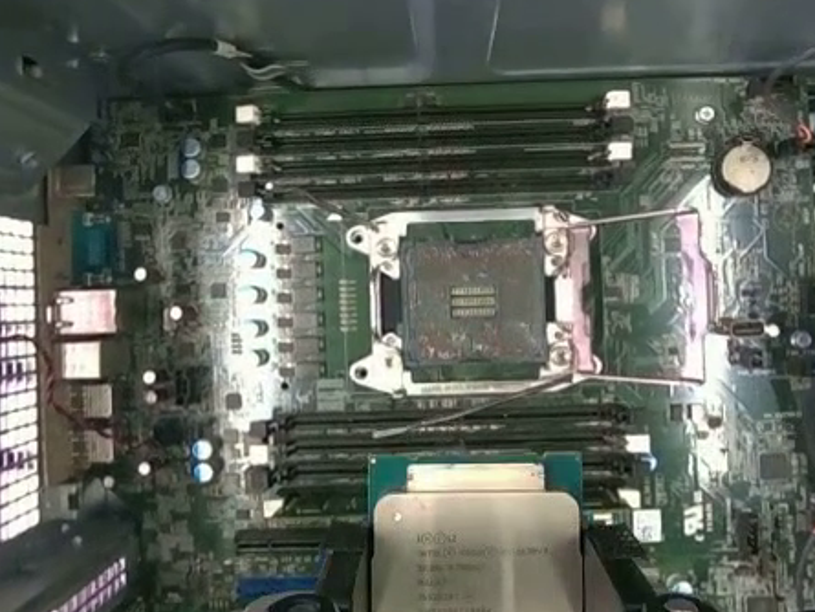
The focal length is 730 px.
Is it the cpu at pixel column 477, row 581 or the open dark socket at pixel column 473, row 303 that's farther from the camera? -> open dark socket
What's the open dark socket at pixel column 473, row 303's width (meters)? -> 0.09
